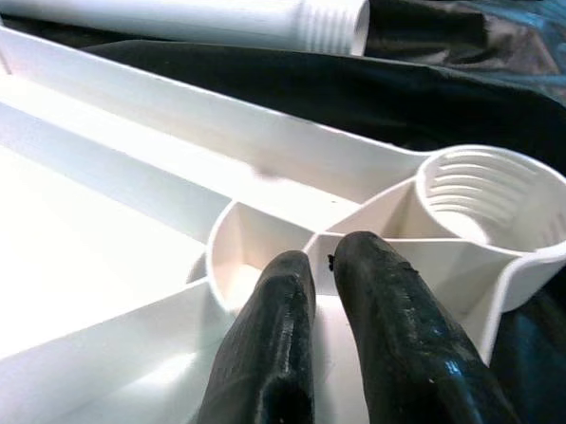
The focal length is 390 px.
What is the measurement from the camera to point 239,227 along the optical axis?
133mm

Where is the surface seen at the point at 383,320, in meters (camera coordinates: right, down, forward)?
(0.017, 0.018, 0.065)

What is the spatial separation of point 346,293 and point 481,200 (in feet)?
0.32

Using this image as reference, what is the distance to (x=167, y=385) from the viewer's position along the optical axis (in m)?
0.11

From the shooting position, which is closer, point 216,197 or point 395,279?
point 395,279

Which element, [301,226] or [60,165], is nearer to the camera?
[301,226]

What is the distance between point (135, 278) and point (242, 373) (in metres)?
0.10

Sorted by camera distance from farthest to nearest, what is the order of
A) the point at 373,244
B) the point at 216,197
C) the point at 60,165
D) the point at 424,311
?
1. the point at 60,165
2. the point at 216,197
3. the point at 373,244
4. the point at 424,311

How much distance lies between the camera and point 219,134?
0.655 feet

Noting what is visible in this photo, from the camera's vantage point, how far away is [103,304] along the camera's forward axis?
0.14 meters

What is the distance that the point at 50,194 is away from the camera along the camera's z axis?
0.18 m

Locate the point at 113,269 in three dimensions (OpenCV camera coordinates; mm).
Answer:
(-66, 23, 151)

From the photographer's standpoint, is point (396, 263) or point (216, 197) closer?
point (396, 263)

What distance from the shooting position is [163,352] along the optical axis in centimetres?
11.4

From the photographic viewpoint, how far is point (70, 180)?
0.19 meters

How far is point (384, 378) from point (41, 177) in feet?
0.64

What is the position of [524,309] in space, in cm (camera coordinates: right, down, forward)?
(8.0, 3.2, 12.6)

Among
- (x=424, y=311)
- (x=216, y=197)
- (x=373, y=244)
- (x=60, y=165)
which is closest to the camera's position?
(x=424, y=311)

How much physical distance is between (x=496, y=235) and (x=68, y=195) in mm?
189

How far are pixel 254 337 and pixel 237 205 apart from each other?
0.07m

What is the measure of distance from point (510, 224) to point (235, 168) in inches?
4.91

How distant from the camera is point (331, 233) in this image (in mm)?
113

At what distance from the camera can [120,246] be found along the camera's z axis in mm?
160
